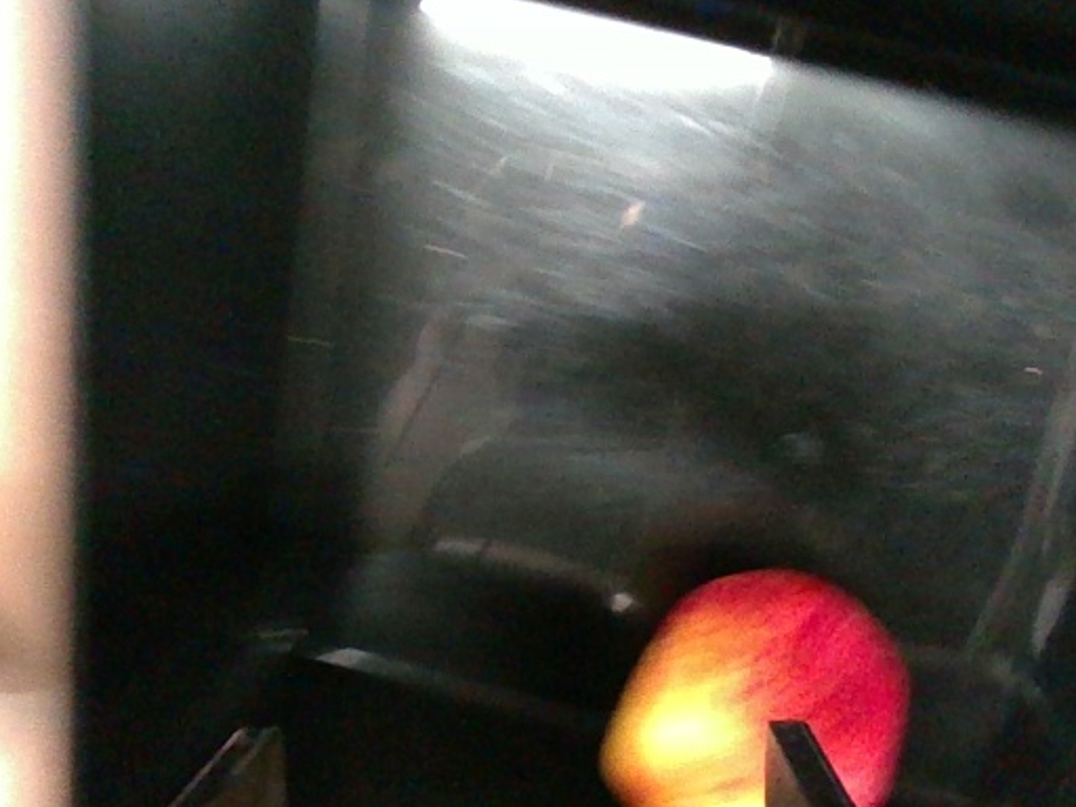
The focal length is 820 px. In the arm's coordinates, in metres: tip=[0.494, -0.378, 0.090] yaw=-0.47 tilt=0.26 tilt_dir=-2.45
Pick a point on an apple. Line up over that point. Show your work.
Apple: pixel (753, 650)
Where the gripper would land: (581, 525)
Gap right in the picture: about 0.052 m
Gap up in the picture: about -0.018 m
Picture right, in the arm's axes = (cos(yaw), sin(yaw)) = (cos(-0.47), sin(-0.47)) = (0.892, -0.453)
Picture up, in the arm's axes = (-sin(yaw), cos(yaw)) = (0.453, 0.892)
Move = gap right * picture right + gap up * picture up = 0.052 * (0.892, -0.453) + (-0.018) * (0.453, 0.892) = (0.038, -0.040) m
Goal = tip + move = (0.494, -0.378) + (0.038, -0.040) = (0.532, -0.418) m
Length of the move = sqrt(0.038^2 + (-0.040)^2) = 0.055 m
Lined up to begin with (within 0.02 m)? 0.055 >= 0.02, so no
